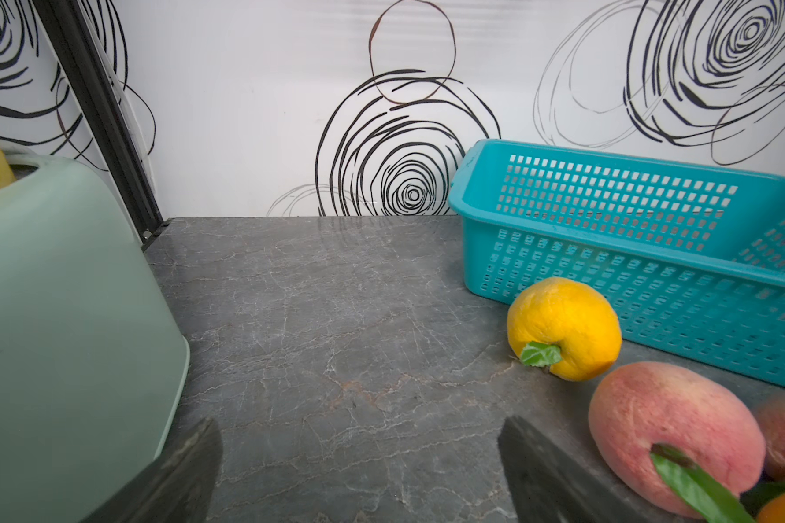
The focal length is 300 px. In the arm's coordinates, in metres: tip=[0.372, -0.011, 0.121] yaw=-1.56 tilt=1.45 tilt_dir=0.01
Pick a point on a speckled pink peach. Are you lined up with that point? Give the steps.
Speckled pink peach: at (654, 403)
Going straight down, the gripper lands: below the picture
Offset right in the picture ≈ 0.166 m
Offset up in the picture ≈ 0.045 m
Picture right, in the arm's axes = (cos(yaw), sin(yaw)) = (cos(-1.56), sin(-1.56)) = (0.011, -1.000)
Picture up, in the arm's axes = (-sin(yaw), cos(yaw)) = (1.000, 0.011)
Move = offset right × picture right + offset up × picture up = 0.166 × (0.011, -1.000) + 0.045 × (1.000, 0.011) = (0.047, -0.166) m
New position = tip + move = (0.372, -0.011) + (0.047, -0.166) = (0.419, -0.177) m
Length of the move = √(0.047² + (-0.166)²) = 0.173 m
Lined up (within 0.02 m)? 0.173 ≥ 0.02, so no
